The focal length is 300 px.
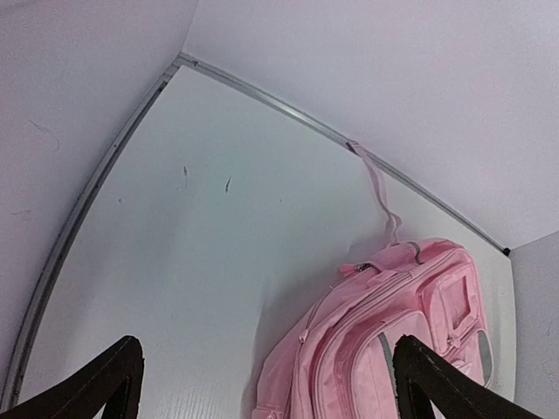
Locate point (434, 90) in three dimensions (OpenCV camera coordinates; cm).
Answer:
(28.9, -20.3, 45.0)

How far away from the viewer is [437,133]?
52.6 centimetres

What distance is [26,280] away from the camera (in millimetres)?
229

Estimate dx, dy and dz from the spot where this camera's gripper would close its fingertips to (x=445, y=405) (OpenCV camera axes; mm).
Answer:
(47, 3, -35)

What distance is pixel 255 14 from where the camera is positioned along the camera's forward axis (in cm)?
41.4

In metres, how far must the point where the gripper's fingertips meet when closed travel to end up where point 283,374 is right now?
0.235

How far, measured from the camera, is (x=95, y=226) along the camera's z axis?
307 mm

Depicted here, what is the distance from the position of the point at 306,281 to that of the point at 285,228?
0.081m

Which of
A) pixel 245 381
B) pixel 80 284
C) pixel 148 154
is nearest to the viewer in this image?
pixel 80 284

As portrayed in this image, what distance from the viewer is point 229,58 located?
0.496 meters

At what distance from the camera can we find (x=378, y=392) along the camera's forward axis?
26.0 centimetres

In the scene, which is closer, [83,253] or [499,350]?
[83,253]

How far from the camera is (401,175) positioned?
0.633 meters

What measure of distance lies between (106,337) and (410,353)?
304 mm

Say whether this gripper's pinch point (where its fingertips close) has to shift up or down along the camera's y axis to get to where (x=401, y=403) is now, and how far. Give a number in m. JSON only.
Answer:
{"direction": "down", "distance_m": 0.019}

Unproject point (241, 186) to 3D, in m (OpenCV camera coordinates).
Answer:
(-0.043, -0.025, 0.420)

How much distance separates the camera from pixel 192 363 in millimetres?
295

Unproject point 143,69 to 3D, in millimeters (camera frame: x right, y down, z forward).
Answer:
(-177, -186, 356)

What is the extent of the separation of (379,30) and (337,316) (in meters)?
0.414

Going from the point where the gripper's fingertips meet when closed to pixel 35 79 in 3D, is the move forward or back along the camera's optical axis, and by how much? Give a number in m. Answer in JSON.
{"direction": "forward", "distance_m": 0.047}

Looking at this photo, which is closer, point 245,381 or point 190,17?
point 245,381

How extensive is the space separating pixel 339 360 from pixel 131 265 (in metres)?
0.251

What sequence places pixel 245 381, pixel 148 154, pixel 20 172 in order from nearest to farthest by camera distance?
pixel 20 172 < pixel 245 381 < pixel 148 154

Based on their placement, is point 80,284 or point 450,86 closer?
point 80,284

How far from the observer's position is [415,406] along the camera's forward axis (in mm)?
76

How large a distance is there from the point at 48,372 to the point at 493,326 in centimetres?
92.3

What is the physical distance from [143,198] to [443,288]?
0.427 meters
